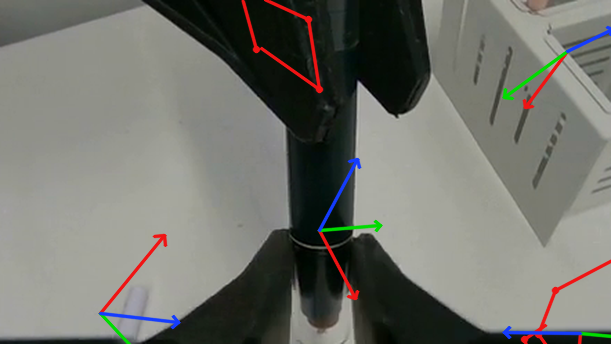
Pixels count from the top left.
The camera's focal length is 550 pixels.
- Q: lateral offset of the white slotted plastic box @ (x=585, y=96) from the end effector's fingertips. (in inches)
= right: 5.8
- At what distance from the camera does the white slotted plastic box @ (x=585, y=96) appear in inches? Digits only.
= 12.0
